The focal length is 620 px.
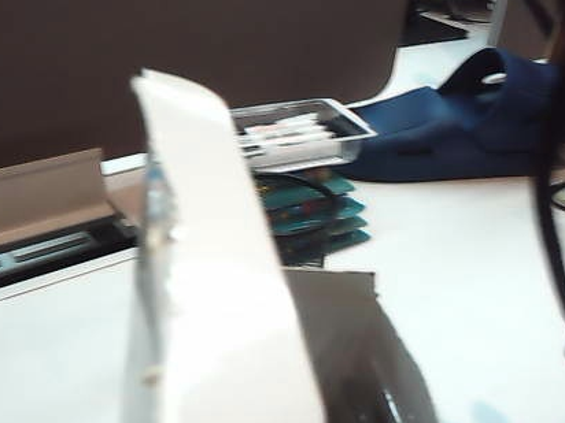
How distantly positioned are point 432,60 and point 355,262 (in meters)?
0.617

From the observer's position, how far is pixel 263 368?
8.3 centimetres

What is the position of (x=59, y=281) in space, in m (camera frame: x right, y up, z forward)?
(-0.181, -0.057, 0.492)

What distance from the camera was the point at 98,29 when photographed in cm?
56.8

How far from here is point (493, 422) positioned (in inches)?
15.53

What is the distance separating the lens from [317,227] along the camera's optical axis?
1.781 feet

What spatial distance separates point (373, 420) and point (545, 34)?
0.731m

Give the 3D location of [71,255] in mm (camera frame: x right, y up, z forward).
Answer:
(-182, -38, 526)

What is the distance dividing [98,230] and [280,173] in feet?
0.576

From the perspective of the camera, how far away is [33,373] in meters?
0.402

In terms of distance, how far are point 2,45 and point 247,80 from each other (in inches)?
10.48

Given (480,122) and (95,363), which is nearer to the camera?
(95,363)

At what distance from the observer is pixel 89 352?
42.3cm

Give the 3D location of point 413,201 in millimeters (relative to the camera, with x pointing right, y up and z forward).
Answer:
(131, 9, 639)

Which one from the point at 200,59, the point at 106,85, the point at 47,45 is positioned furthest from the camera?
the point at 200,59

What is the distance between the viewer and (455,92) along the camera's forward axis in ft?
2.365

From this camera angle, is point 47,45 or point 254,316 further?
point 47,45

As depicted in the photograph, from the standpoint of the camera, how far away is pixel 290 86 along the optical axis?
29.22 inches

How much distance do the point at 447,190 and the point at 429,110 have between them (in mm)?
88

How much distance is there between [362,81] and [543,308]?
16.01 inches

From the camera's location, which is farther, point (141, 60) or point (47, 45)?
point (141, 60)

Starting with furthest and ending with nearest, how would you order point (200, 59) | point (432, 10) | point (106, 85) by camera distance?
point (432, 10) > point (200, 59) > point (106, 85)

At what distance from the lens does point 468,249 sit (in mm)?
566
